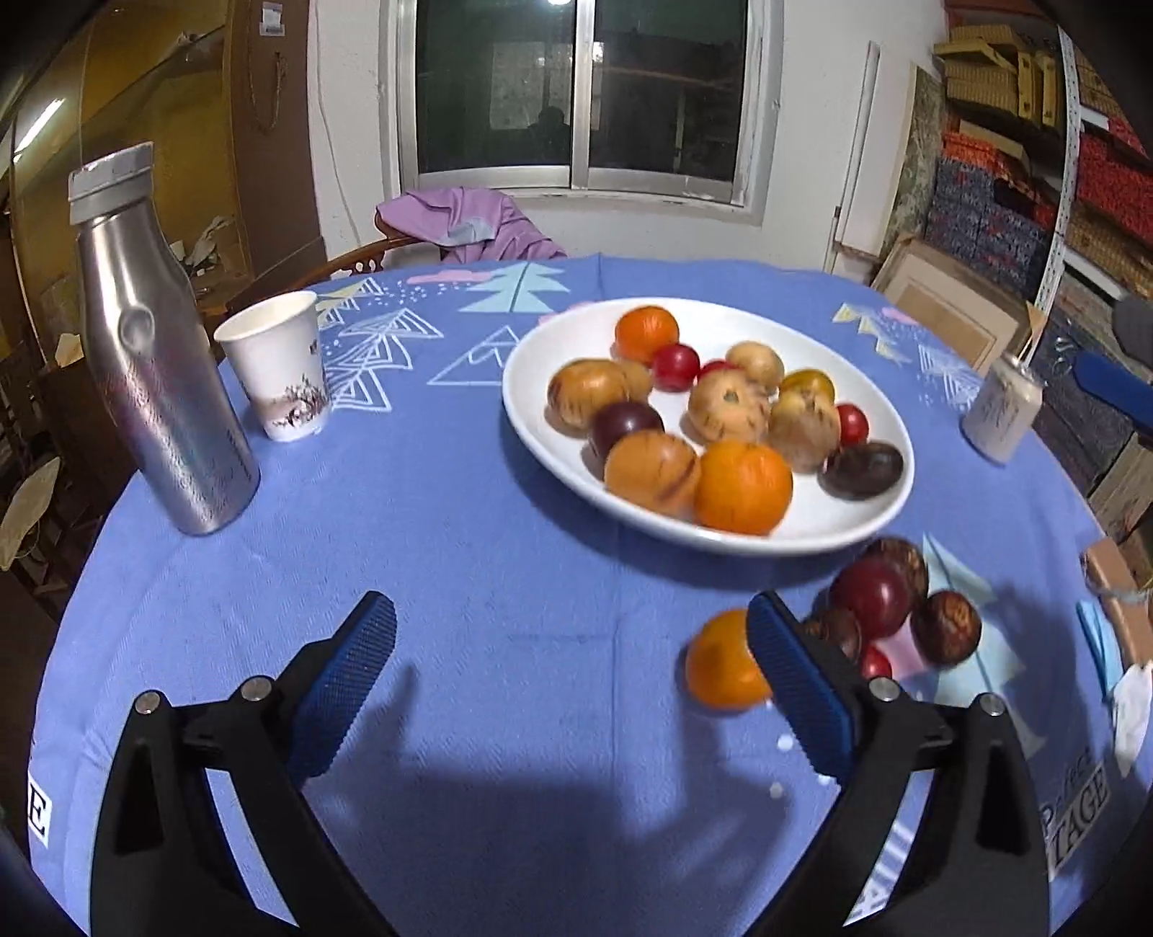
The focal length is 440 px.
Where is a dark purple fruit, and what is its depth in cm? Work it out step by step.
Pixel: (622, 418)
Opposite edges: (590, 441), (653, 408)
Span in pixels = sqrt((653 - 590)**2 + (441 - 408)**2) = 71 px
Real span ~ 3.4 cm
Distance from the camera = focal length * real span / span in pixels = 440 * 3.4 / 71 = 21.1 cm
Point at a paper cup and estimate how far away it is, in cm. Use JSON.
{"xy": [270, 343], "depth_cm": 20.6}
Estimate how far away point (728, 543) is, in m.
0.16
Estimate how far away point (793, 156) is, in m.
1.00
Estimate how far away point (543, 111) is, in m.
1.02
